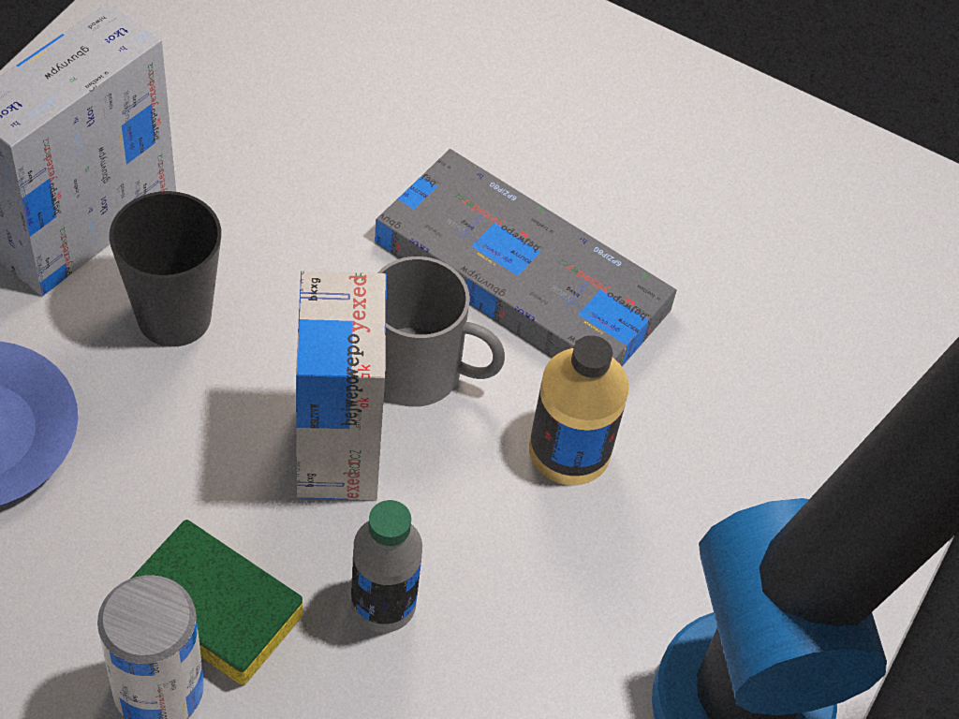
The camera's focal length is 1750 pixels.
**Estimate the distance from the camera to the cup seen at column 168, row 249. (Unit: metres)**
1.46

**Estimate the distance from the camera to point column 395, row 600. (Unit: metres)**
1.29

**Estimate the distance from the camera to the box seen at column 340, row 384. (Unit: metres)**
1.26

**Estimate the distance from the camera to point column 262, row 641. (Unit: metres)**
1.29

**Estimate the distance from the camera to the can seen at column 152, row 649. (Unit: metres)**
1.18

**Estimate the distance from the camera to the sponge seen at column 227, row 599. (Unit: metres)**
1.30

